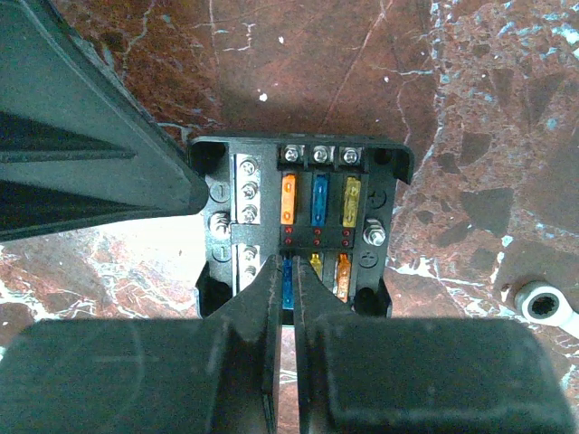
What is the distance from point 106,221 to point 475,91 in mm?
157

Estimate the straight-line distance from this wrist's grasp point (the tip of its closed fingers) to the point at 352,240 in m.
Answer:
0.033

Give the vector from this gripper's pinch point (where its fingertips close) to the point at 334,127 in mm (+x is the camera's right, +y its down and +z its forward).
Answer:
(25, -60, 13)

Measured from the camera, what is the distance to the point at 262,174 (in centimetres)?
14.3

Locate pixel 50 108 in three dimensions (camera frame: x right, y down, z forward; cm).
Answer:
(-6.6, -3.0, 9.6)

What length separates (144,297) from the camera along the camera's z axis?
0.195m

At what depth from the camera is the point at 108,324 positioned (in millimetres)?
34

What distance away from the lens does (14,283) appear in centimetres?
19.4

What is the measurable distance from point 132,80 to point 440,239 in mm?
164

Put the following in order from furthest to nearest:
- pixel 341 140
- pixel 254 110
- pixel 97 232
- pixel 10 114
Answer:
1. pixel 97 232
2. pixel 254 110
3. pixel 341 140
4. pixel 10 114

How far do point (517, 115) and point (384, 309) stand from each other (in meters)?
0.106

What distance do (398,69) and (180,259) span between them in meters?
0.140

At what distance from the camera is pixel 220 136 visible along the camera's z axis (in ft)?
0.437

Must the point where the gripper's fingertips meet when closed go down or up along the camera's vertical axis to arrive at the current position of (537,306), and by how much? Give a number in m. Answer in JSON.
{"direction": "down", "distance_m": 0.027}

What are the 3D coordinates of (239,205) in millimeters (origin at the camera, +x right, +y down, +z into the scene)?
(-22, -6, 149)

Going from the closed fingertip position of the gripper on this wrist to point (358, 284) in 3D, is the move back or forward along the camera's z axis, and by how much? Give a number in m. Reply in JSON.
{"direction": "forward", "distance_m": 0.022}

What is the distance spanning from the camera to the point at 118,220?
11.6cm

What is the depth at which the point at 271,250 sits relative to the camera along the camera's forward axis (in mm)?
155

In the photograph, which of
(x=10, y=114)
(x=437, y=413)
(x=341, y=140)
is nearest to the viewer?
(x=437, y=413)

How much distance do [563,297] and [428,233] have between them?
7.8cm

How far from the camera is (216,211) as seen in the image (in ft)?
0.530

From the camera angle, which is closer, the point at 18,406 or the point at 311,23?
the point at 18,406

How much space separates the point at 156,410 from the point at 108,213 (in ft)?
0.297

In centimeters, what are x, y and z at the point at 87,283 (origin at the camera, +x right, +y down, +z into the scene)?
(-11.2, 3.5, 19.3)

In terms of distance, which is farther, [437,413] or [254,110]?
[254,110]

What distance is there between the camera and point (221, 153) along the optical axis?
15.1cm

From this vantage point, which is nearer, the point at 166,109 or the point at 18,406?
the point at 18,406
